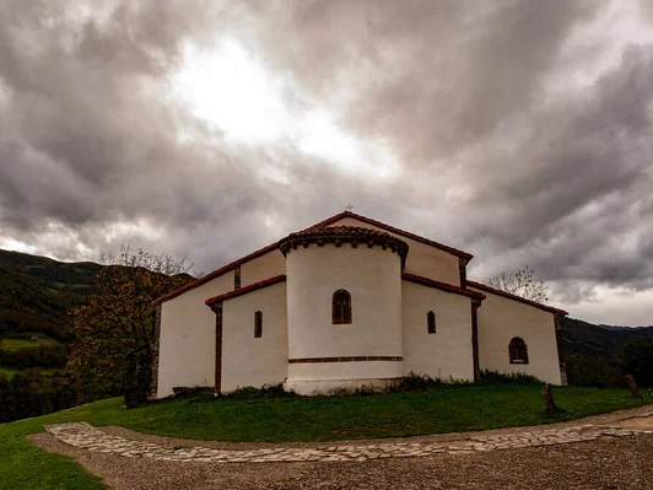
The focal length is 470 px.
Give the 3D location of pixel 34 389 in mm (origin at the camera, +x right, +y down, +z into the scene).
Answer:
(-27329, 13610, 44316)

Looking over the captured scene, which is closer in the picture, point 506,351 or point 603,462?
point 603,462

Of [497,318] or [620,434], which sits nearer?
[620,434]

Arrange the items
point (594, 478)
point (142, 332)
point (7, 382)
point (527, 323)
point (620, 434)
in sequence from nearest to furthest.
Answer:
point (594, 478), point (620, 434), point (527, 323), point (142, 332), point (7, 382)

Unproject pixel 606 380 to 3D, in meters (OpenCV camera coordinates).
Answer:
(18.85, 9.10, 31.66)

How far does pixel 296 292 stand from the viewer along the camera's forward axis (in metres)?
19.4

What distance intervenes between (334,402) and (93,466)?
26.5 feet

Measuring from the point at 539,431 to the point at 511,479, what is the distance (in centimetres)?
459

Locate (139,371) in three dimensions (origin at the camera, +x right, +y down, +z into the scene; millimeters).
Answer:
(-9145, 6193, 23083)

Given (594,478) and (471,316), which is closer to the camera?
(594,478)

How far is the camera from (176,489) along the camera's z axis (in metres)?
7.99

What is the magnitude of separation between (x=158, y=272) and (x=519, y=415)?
2974cm

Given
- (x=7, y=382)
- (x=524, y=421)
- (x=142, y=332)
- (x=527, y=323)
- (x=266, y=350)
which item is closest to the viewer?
(x=524, y=421)

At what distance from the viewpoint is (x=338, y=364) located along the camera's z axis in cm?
1811

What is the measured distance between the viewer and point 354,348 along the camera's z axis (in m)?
18.3

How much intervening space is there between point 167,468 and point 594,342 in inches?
3154

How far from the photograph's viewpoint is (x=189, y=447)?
12170 mm

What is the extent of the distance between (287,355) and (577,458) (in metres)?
13.2

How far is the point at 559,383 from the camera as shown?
932 inches

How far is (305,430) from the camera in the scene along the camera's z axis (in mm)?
13342

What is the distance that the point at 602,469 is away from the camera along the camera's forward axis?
755 centimetres

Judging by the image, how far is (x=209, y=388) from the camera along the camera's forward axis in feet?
74.7

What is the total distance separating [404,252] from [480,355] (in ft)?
23.6
